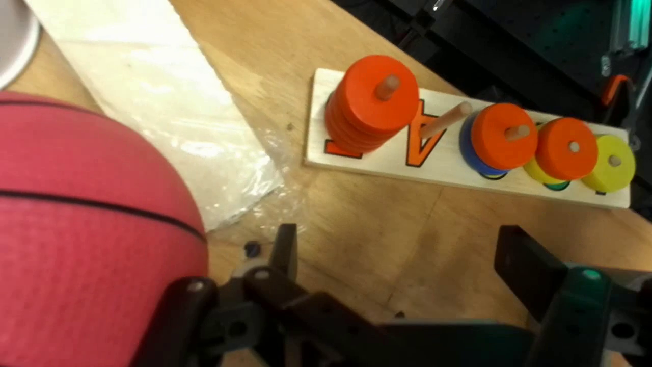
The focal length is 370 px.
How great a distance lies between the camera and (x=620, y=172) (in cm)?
23.2

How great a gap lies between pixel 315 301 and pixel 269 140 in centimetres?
12.7

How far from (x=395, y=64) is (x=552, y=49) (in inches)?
13.57

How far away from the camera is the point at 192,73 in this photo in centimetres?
17.9

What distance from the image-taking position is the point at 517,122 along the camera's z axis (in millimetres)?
205

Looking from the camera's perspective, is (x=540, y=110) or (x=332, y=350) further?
(x=540, y=110)

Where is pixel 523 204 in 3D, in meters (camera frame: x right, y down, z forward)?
(0.125, 0.012, 0.239)

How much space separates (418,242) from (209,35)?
16.6 centimetres

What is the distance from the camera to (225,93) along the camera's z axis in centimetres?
18.3

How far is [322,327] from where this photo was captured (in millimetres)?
85

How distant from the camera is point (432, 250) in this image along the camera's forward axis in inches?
8.67

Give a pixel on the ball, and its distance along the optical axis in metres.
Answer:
[91, 229], 0.087 metres

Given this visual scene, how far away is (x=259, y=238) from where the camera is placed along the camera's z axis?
0.198 meters

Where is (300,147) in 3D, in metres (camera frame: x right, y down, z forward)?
(-0.016, -0.022, 0.209)

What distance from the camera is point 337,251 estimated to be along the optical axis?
0.679ft

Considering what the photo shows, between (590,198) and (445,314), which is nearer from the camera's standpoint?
(445,314)

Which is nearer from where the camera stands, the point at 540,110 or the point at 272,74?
the point at 272,74

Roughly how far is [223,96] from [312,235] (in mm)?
86
